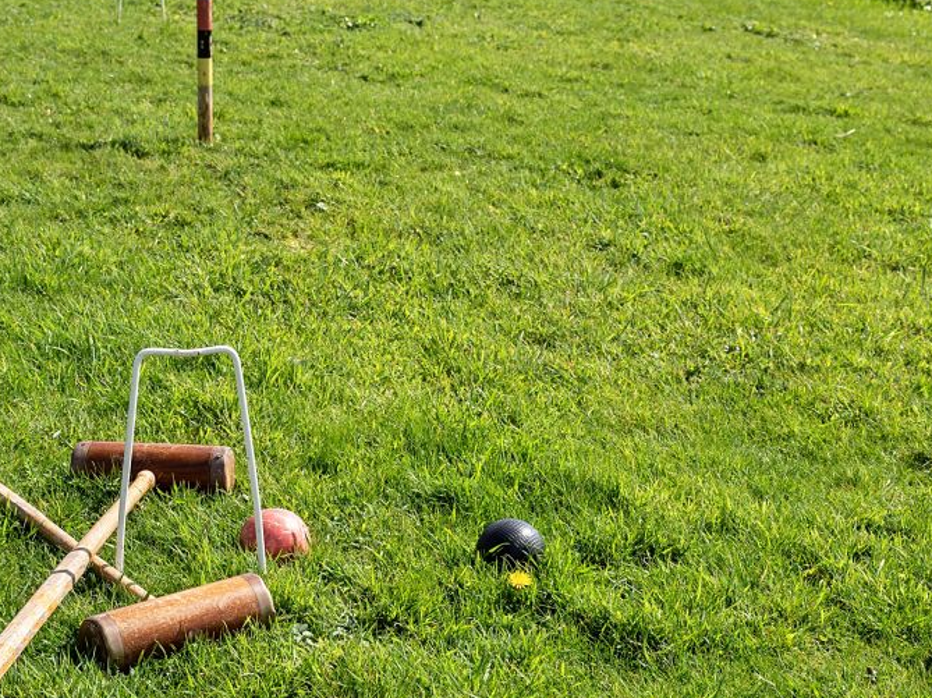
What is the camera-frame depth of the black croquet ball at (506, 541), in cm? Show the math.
Edge pixels: (478, 537), (545, 547)
Physical size across the line of sight ≈ 17.7 cm
Size in the image = √((545 − 478)² + (547 − 537)²) = 68 px
Focal length ≈ 1290 px
Distance from the camera = focal length × physical size ÷ size in the image = 1290 × 17.7 ÷ 68 = 335.8 cm
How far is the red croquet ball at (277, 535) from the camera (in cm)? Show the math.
Edge pixels: (240, 533), (310, 533)
Physical size across the line of sight ≈ 18.8 cm
Size in the image = 310 − 240 = 70 px
Distance from the camera = focal length × physical size ÷ size in the image = 1290 × 18.8 ÷ 70 = 346.5 cm
